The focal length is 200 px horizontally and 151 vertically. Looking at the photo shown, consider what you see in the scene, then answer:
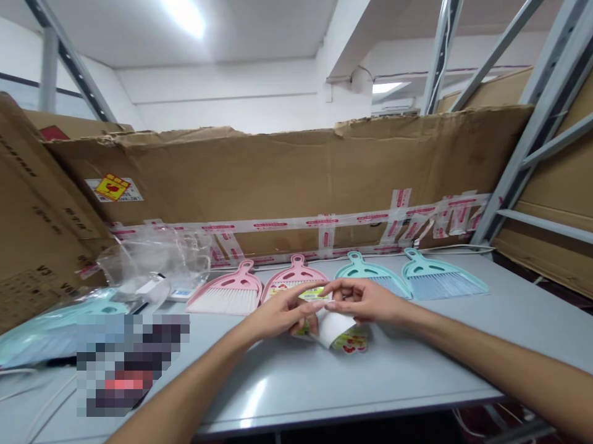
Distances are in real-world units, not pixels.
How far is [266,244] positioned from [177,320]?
0.939 ft

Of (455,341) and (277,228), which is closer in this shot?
(455,341)

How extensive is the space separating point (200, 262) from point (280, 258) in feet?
0.720

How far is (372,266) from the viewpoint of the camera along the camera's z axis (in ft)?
1.732

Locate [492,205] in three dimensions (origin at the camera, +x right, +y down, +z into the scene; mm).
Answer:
(537, -57, 517)

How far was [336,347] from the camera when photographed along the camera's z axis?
33.8cm

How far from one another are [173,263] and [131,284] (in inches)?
5.30

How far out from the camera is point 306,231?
53.5 centimetres

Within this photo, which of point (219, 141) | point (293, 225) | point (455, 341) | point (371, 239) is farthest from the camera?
point (371, 239)

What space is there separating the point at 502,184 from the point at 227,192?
684 mm

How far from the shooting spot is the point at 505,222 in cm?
53.5

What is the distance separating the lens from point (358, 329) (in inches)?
14.66

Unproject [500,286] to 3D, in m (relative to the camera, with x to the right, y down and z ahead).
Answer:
(0.472, 0.199, 0.435)

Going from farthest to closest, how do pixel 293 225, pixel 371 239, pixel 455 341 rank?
1. pixel 371 239
2. pixel 293 225
3. pixel 455 341

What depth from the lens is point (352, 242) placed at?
580 millimetres

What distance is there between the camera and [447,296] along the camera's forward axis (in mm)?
422

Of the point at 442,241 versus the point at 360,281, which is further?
the point at 442,241

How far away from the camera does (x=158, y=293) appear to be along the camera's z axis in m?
0.464

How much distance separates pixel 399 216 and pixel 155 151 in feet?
1.918

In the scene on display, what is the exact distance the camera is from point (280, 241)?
1.826ft

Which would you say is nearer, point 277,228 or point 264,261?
point 277,228

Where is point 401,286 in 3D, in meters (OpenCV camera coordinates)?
(0.253, 0.205, 0.461)

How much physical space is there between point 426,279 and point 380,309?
25.6 centimetres
